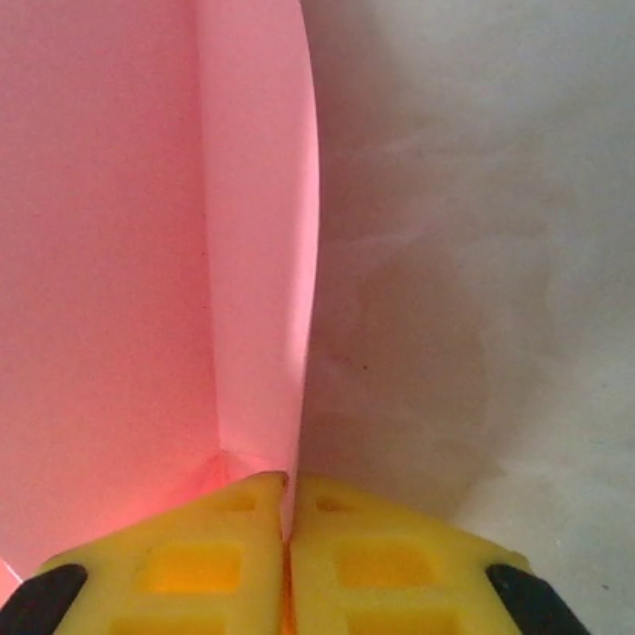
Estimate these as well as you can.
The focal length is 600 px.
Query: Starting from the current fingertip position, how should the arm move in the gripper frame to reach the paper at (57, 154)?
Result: 0.039 meters to the left / 0.047 meters up / 0.031 meters forward.
